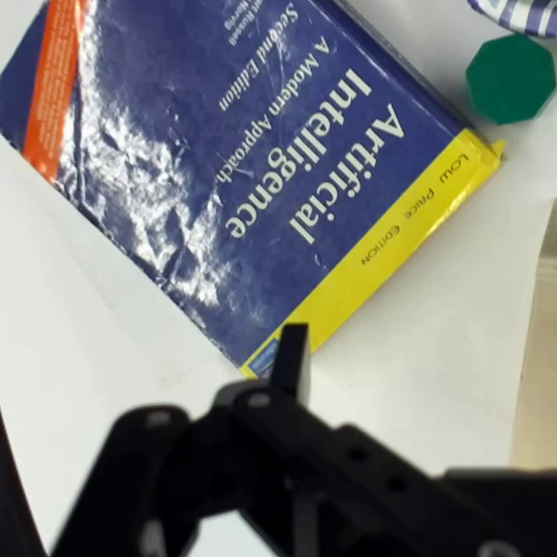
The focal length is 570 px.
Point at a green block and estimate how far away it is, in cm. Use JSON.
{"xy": [512, 66], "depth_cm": 25.2}
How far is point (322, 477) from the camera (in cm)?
8.8
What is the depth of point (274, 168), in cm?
30.3
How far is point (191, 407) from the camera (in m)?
0.389
